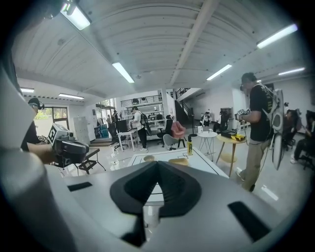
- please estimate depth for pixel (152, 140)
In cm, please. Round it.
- It's roughly 367 centimetres from the lens.
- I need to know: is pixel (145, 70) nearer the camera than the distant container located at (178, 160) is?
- Nope.
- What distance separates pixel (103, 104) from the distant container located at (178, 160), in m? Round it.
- About 6.78 metres, straight-line.
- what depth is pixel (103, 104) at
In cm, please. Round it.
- 522 centimetres, roughly.
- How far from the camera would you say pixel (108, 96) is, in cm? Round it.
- The camera is 367 centimetres from pixel (108, 96).
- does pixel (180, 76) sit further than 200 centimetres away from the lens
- Yep.
